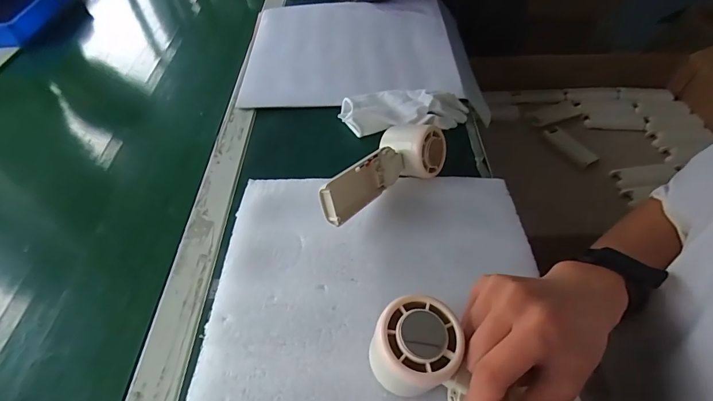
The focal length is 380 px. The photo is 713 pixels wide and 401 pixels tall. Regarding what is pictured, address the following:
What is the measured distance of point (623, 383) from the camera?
12.27 inches

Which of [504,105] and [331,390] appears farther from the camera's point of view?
[504,105]

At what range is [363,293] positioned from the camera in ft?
1.049

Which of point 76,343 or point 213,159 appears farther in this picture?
point 213,159

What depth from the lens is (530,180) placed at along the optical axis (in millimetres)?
675

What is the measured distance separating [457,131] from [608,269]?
252 mm

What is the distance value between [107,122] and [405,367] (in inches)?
55.99

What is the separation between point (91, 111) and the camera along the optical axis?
4.128 ft

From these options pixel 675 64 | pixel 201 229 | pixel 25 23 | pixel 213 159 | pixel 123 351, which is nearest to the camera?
pixel 123 351

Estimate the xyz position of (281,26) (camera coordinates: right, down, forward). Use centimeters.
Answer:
(-13.2, -30.7, 66.8)

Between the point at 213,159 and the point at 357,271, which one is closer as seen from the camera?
the point at 357,271

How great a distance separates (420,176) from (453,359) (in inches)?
8.40

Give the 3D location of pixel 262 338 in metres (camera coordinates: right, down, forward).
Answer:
(-0.073, 0.107, 0.295)

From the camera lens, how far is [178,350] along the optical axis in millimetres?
321

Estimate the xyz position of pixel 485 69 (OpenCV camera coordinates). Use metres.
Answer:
(0.257, -0.262, 0.757)

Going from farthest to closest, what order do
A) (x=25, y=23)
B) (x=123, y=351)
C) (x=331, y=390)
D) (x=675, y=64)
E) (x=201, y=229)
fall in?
(x=675, y=64), (x=25, y=23), (x=201, y=229), (x=123, y=351), (x=331, y=390)

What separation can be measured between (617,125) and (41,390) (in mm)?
915

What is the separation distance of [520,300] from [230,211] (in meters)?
0.310

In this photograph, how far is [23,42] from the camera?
0.668 metres

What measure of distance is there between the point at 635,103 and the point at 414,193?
645mm

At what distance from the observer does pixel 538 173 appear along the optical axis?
0.677 m

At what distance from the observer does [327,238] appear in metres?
0.358

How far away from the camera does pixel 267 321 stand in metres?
0.305
